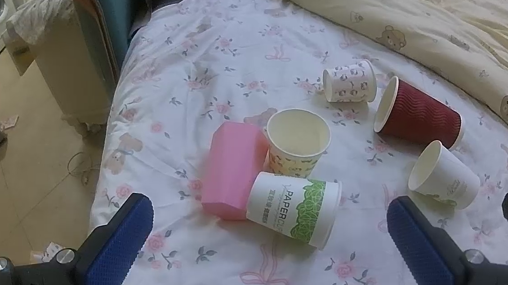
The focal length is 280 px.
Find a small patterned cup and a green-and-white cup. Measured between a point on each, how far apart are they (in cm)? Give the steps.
Small patterned cup: pixel (349, 81), depth: about 40.0 cm
Green-and-white cup: pixel (295, 209), depth: about 23.9 cm
Offset in the image plane: about 16.7 cm
Depth offset = 40.0 - 23.9 = 16.1 cm
Distance = sqrt(offset in the image plane^2 + depth offset^2) = sqrt(16.7^2 + 16.1^2) = 23.2 cm
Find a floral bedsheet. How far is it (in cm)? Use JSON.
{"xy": [222, 279], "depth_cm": 23.4}
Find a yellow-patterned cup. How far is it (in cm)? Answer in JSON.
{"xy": [298, 142], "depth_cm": 28.9}
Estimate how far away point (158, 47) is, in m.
0.486
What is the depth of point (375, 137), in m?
0.382
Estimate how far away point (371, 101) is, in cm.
42.1
